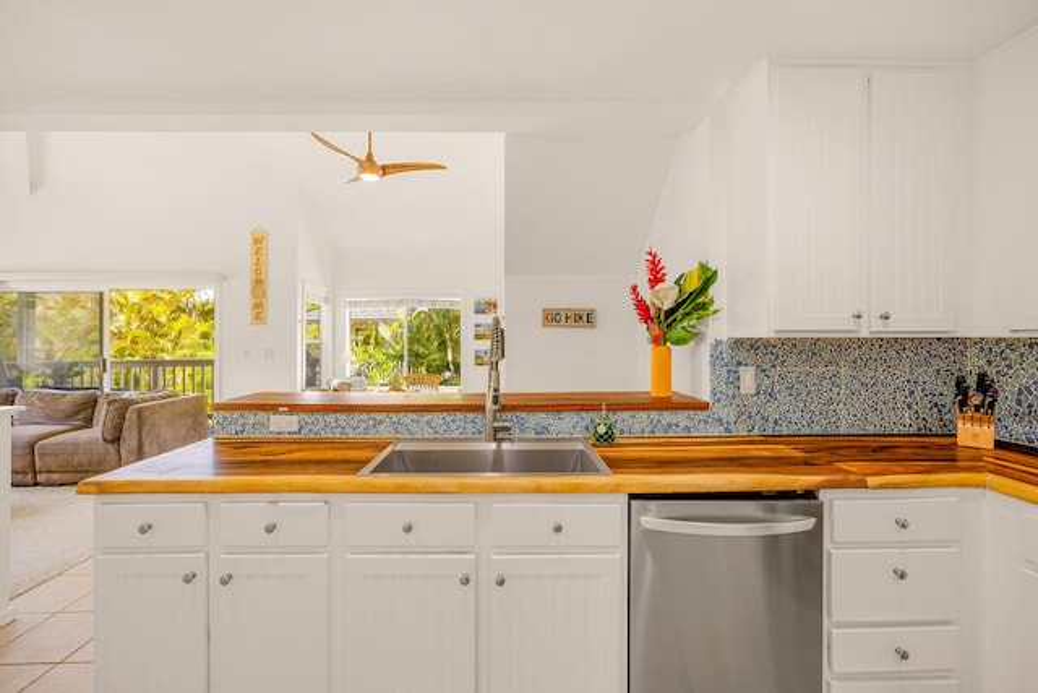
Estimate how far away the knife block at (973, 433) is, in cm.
218.8
